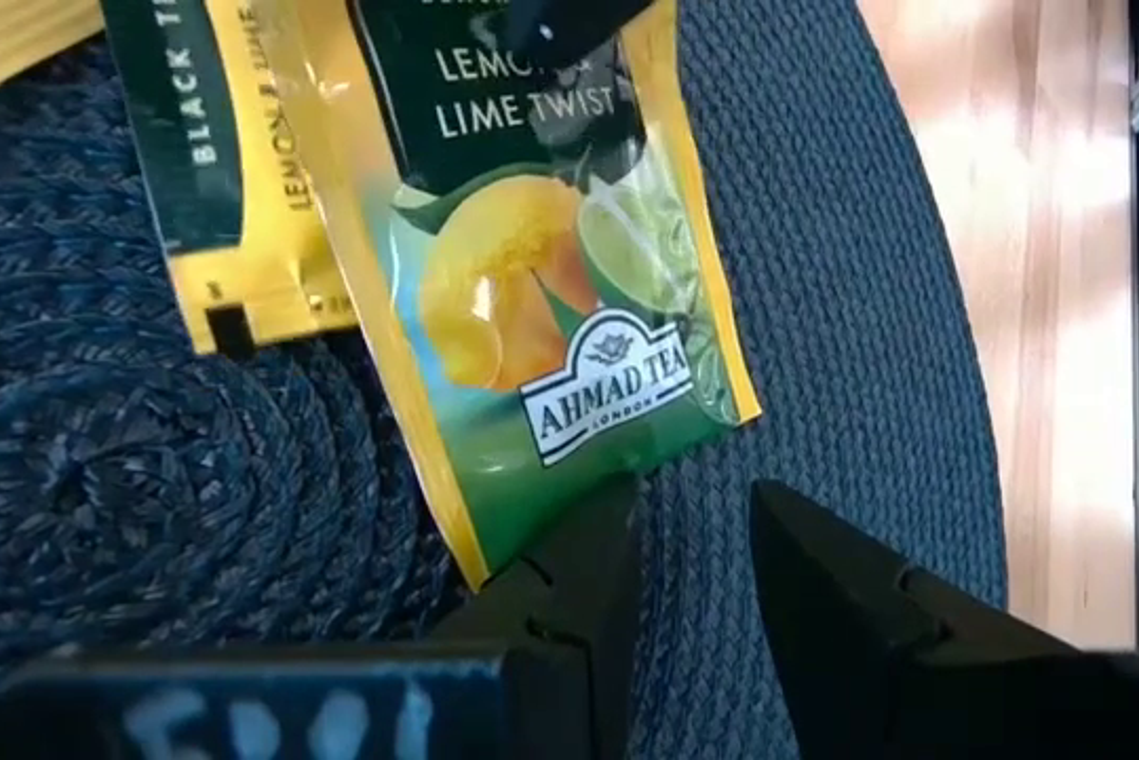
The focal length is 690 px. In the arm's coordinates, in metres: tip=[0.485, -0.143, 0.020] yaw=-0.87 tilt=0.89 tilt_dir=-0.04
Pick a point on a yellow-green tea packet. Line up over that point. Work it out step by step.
Yellow-green tea packet: at (13, 41)
Going straight down, the gripper lands at: (699, 505)
Offset right in the picture ≈ -0.089 m
Offset up in the picture ≈ 0.037 m
Picture right, in the arm's axes = (cos(yaw), sin(yaw)) = (cos(-0.87), sin(-0.87)) = (0.645, -0.764)
Picture up, in the arm's axes = (-sin(yaw), cos(yaw)) = (0.764, 0.645)
Move = offset right × picture right + offset up × picture up = -0.089 × (0.645, -0.764) + 0.037 × (0.764, 0.645) = (-0.029, 0.092) m
Target = tip + move = (0.485, -0.143) + (-0.029, 0.092) = (0.456, -0.051) m
Distance to move = √((-0.029)² + 0.092²) = 0.096 m
Lined up before moving (within 0.02 m)? 0.096 ≥ 0.02, so no
